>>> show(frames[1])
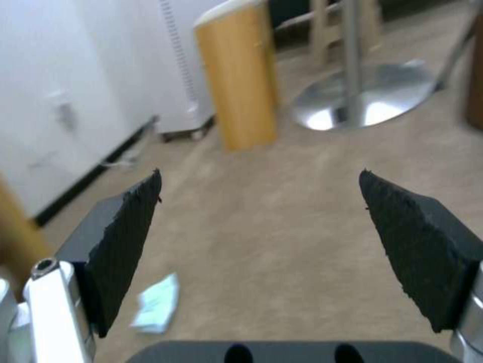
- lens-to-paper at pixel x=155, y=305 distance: 60.2 cm
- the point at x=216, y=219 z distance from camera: 79.3 cm
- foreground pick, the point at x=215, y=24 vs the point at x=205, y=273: the point at x=205, y=273
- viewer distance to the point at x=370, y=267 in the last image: 51.7 cm
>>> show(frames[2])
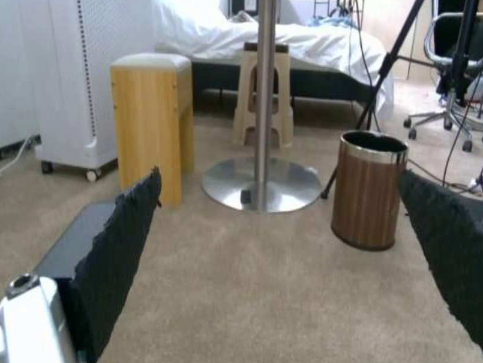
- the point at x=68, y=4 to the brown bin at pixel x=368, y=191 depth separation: 24.8 cm
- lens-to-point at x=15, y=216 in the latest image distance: 111.2 cm
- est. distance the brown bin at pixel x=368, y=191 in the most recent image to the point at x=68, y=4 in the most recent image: 123.1 cm
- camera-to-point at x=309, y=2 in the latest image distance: 439.8 cm
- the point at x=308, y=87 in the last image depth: 227.5 cm
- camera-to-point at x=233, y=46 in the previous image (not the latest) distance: 90.6 cm
